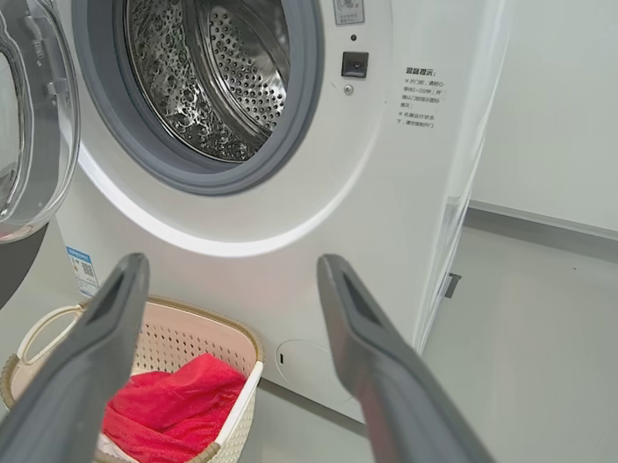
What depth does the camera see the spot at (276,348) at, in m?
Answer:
Looks like 0.521 m.
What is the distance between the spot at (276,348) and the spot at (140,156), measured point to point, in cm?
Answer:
It comes to 28.4 cm.
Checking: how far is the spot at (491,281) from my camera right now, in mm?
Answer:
It's about 858 mm away.
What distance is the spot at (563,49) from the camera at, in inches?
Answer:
The spot at (563,49) sits about 30.6 in away.
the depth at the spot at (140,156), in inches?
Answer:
Its depth is about 19.4 in.
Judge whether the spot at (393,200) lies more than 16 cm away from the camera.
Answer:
yes
